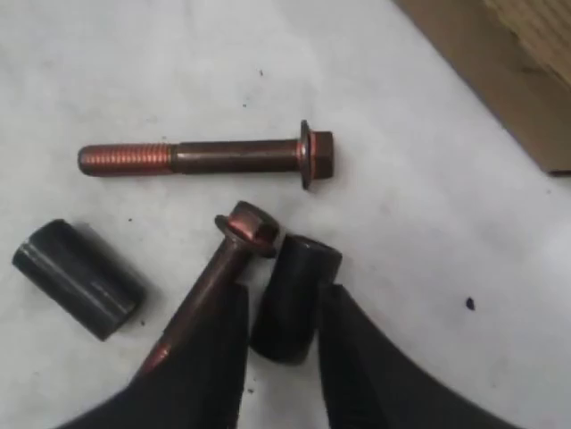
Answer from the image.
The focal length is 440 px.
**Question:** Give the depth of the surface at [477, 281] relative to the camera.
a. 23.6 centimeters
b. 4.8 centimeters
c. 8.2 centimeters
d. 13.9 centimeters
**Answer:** d

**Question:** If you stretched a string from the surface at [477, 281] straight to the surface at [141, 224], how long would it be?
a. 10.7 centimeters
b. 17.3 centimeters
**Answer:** a

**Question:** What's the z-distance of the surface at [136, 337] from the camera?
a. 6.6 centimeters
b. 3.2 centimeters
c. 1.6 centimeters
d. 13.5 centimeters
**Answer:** d

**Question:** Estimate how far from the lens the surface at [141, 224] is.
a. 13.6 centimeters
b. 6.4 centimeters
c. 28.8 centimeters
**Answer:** a

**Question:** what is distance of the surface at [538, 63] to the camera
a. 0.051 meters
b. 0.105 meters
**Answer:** b

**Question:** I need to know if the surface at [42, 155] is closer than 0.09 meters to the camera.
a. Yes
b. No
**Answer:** b

